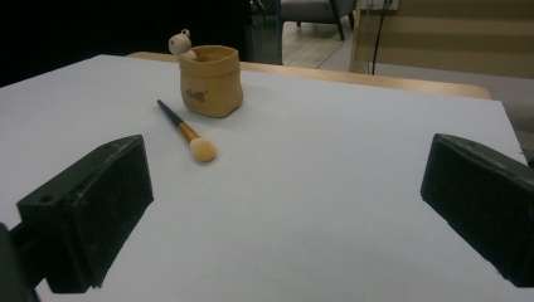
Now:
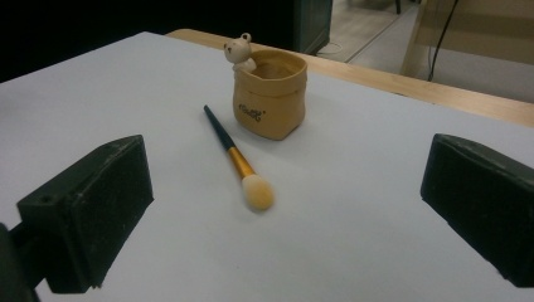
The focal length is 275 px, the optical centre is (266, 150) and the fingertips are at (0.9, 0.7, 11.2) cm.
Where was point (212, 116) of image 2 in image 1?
[164, 107]
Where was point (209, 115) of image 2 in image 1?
[162, 106]
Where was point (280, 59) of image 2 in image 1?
[217, 53]
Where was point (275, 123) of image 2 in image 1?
[216, 102]
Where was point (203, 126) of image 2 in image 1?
[157, 115]
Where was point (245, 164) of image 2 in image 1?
[191, 132]
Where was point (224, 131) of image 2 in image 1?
[175, 115]
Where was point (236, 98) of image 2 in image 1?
[182, 86]
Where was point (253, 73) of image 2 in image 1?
[194, 60]
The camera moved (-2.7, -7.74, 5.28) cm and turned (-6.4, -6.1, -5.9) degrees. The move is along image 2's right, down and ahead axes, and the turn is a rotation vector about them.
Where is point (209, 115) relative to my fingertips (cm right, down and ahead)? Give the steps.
Match in image 1: (162, 106)
Lens distortion: small
Without the rotation = (162, 106) rotated by (6.4, 6.1, 5.9) degrees = (199, 67)
Disparity in y = 67 - 115 = -48 px
Pixels from centre = 67 - 150 = -83 px
Depth = (focal length × move down - pixels from centre × move ahead) / disparity = (275 × (-7.74) - (-83) × 5.28) / (-48) = (-2128.5 - (-438.24)) / (-48) = -1690.26 / (-48) = 35.2 cm
Right of the camera = (x - centre x) × depth / focal length = (209 - 266) × 35.2 / 275 = -7.3 cm
Down from the camera = (y - centre y) × depth / focal length = (115 - 150) × 35.2 / 275 = -4.5 cm
From the fingertips = (right, down, depth) - fingertips = (-7.3, -4.5, 35.2) - (0.9, 0.7, 11.2) = (-8.2, -5.2, 24.0) cm
Would closing now pinch that exact spot? no
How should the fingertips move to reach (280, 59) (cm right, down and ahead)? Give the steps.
Match in image 1: (217, 53)
Lens distortion: small
Without the rotation = (217, 53) rotated by (6.4, 6.1, 5.9) degrees = (257, 15)
Disparity in y = 15 - 59 = -44 px
Pixels from centre = 15 - 150 = -135 px
Depth = (focal length × move down - pixels from centre × move ahead) / disparity = (275 × (-7.74) - (-135) × 5.28) / (-44) = (-2128.5 - (-712.8)) / (-44) = -1415.7 / (-44) = 32.2 cm
Right of the camera = (x - centre x) × depth / focal length = (280 - 266) × 32.2 / 275 = 1.6 cm
Down from the camera = (y - centre y) × depth / focal length = (59 - 150) × 32.2 / 275 = -10.7 cm
From the fingertips = (right, down, depth) - fingertips = (1.6, -10.7, 32.2) - (0.9, 0.7, 11.2) = (0.7, -11.4, 21.0) cm
Would closing now pinch that exact spot? no
